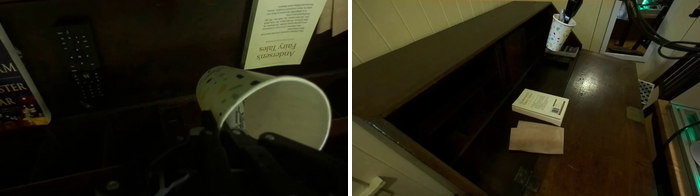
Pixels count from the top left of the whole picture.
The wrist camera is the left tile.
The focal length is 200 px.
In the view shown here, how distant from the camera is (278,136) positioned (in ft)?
0.40

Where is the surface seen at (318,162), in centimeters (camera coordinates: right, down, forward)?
(7.0, 3.1, 9.8)

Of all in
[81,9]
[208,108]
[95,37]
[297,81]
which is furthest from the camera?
[95,37]

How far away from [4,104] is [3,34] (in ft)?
0.40

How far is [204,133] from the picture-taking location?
126mm

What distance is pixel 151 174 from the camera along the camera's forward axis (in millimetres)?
95

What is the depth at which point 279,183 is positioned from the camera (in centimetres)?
7.6

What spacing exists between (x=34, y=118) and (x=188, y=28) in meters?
0.33

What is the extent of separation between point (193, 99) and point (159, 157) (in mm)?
379

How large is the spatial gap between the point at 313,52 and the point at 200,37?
0.28 metres

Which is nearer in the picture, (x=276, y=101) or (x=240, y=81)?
(x=240, y=81)

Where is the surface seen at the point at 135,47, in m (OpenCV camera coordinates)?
(-0.071, -0.093, 0.375)

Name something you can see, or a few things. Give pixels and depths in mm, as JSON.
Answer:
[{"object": "marker", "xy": [238, 117], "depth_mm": 189}]

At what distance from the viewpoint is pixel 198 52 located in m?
0.41

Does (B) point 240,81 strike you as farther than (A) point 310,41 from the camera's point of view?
No

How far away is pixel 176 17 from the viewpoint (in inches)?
14.10

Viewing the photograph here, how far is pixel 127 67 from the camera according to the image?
0.40 m

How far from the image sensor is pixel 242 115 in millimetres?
193
